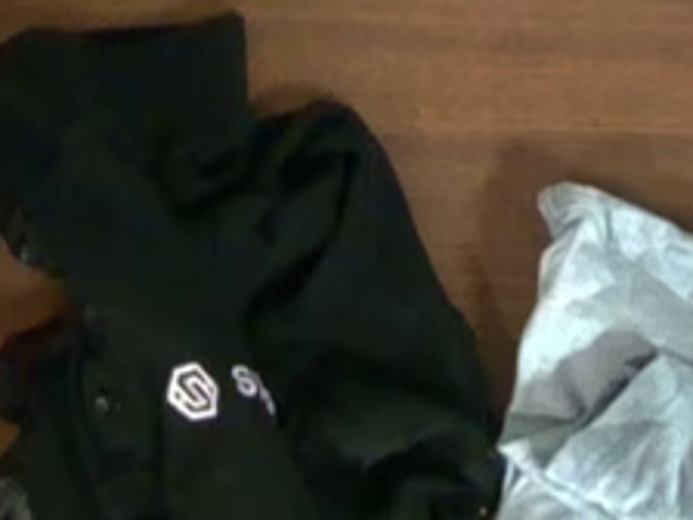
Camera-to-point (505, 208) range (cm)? 45.5 centimeters
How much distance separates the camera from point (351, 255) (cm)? 43.2 centimeters
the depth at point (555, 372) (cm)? 40.7 centimeters
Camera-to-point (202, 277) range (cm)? 41.4 centimeters
